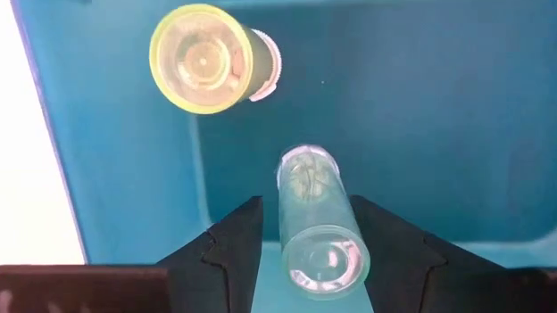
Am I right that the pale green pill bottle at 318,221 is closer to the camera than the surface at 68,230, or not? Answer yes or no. yes
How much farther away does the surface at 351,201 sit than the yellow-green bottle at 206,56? roughly 0.042 m
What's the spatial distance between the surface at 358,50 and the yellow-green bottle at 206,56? roughly 0.074 m
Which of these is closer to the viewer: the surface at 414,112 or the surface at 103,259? the surface at 414,112
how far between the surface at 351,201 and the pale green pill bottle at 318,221 roughly 0.029 m
